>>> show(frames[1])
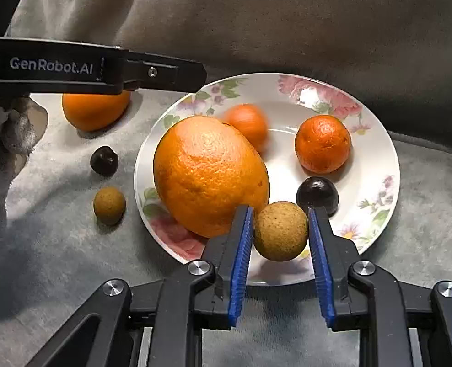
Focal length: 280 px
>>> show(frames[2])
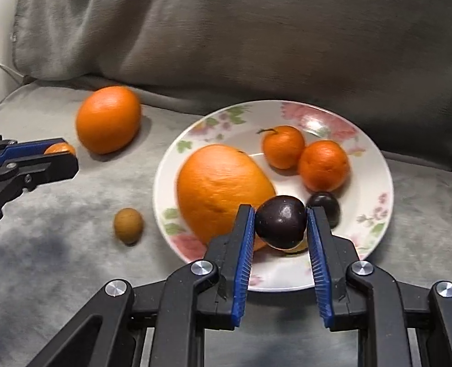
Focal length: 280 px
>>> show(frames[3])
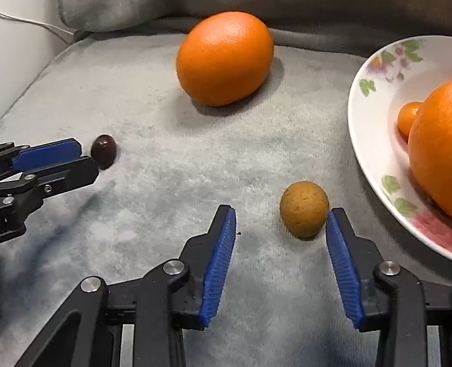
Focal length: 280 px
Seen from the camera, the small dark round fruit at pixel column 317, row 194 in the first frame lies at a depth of 17 centimeters.
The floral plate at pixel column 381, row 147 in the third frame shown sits 13 centimeters from the camera.
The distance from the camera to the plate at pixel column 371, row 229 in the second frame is 17 centimeters.
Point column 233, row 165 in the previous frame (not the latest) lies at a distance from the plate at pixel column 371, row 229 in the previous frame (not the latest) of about 10 centimeters.
